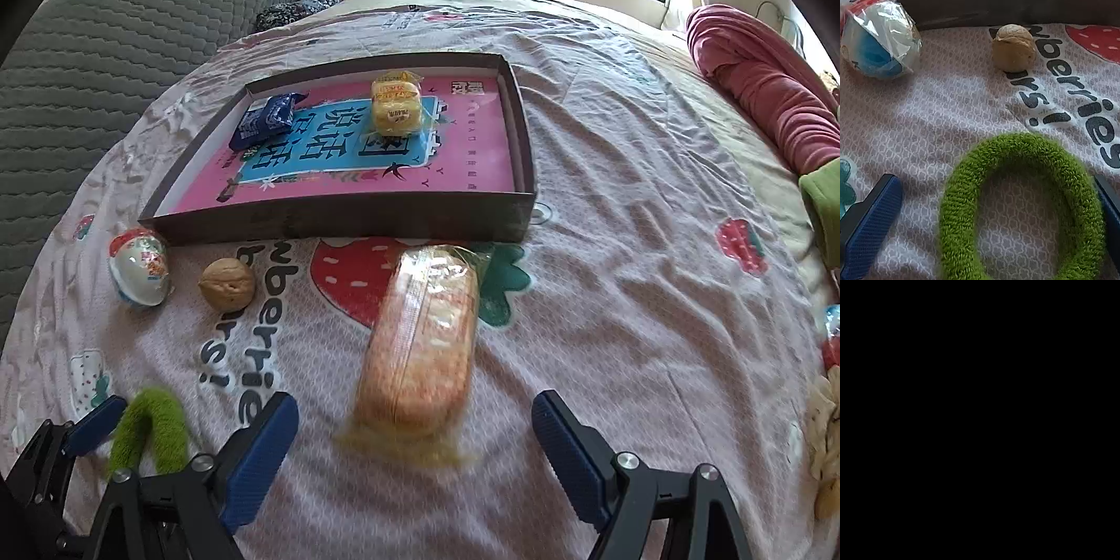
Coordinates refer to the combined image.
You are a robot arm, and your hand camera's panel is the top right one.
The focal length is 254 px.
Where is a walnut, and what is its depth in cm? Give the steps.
Position in the image: (1013, 47)
Edge pixels: (1014, 24), (1014, 72)
Apparent span = 72 - 24 = 48 px
Physical span ≈ 3.2 cm
Distance from the camera = focal length * physical span / apparent span = 254 * 3.2 / 48 = 16.9 cm
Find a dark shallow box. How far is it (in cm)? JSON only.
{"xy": [1011, 13], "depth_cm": 19.5}
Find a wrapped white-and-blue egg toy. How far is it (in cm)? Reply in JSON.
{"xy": [877, 43], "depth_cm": 12.9}
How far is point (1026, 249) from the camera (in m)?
0.095
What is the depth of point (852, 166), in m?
0.116
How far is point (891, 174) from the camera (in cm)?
10.8
